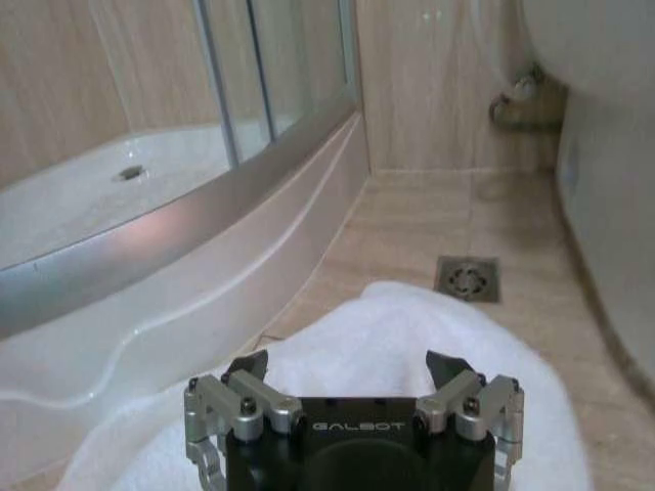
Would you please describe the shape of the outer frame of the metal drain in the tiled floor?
The outer frame of the drain is square.
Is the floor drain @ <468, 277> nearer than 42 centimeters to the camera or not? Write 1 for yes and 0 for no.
0
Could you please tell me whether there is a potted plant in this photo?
No, there is no potted plant in view.
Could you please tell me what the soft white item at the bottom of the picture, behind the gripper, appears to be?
It appears to be a white towel or similar cloth lying on the floor.
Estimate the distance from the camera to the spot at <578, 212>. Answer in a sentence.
The camera is separated from the spot at <578, 212> by 54.4 centimeters.
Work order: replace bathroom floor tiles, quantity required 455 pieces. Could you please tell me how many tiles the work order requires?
455 pieces
